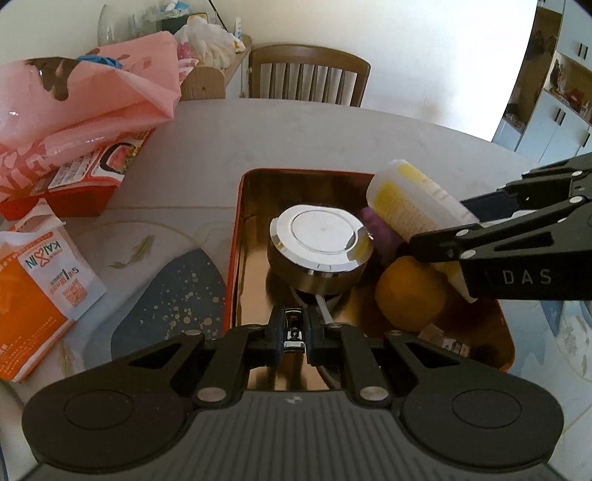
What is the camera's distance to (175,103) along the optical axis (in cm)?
19.2

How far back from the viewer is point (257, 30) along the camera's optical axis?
808mm

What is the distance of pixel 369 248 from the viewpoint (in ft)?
0.615

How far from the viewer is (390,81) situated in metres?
0.979

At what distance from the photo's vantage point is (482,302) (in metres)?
0.167

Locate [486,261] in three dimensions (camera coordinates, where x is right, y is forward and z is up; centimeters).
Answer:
(7.5, 8.8, -0.6)

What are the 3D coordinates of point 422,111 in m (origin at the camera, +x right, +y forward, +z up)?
(0.606, 1.079, 0.632)

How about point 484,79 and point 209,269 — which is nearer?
point 209,269

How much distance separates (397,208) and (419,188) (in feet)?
0.064

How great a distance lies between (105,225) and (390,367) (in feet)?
0.964

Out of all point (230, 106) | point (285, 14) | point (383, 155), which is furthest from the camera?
point (285, 14)

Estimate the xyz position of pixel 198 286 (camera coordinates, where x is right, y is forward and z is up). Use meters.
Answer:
(-0.077, 0.217, -0.033)

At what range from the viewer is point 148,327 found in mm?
187

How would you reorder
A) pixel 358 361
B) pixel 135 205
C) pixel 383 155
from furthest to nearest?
pixel 383 155 > pixel 135 205 > pixel 358 361

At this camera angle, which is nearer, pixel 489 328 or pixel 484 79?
pixel 489 328

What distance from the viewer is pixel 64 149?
147 millimetres

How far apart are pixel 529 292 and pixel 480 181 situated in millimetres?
404

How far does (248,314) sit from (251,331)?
0.103 m

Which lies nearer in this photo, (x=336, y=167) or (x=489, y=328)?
(x=489, y=328)

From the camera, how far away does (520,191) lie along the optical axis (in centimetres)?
12.8

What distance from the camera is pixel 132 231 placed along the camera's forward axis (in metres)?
0.246

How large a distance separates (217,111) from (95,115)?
0.305m

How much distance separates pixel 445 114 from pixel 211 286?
1.357m
